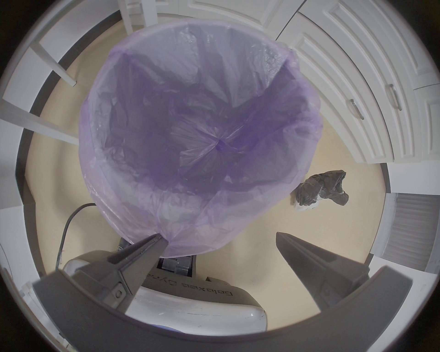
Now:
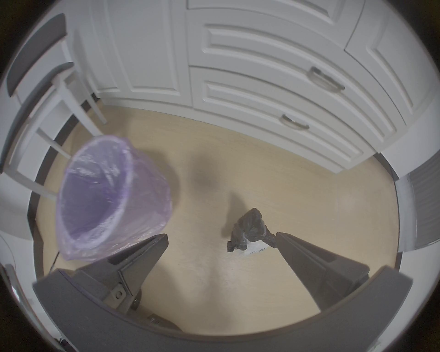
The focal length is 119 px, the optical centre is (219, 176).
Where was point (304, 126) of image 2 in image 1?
[361, 116]
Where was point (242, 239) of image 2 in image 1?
[316, 194]
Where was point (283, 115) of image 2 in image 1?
[351, 99]
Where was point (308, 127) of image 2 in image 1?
[363, 118]
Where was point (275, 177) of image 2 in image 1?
[324, 147]
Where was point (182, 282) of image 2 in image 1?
[239, 235]
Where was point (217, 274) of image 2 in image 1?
[272, 227]
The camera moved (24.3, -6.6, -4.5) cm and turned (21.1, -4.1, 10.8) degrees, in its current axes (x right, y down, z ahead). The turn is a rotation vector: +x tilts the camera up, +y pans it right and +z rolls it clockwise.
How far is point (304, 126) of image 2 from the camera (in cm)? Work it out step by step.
Same point in image 1: (361, 116)
Lens distortion: too large to triangulate
Depth ≈ 34.8 cm
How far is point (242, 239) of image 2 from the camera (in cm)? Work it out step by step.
Same point in image 1: (316, 194)
Lens distortion: too large to triangulate
Depth ≈ 26.3 cm
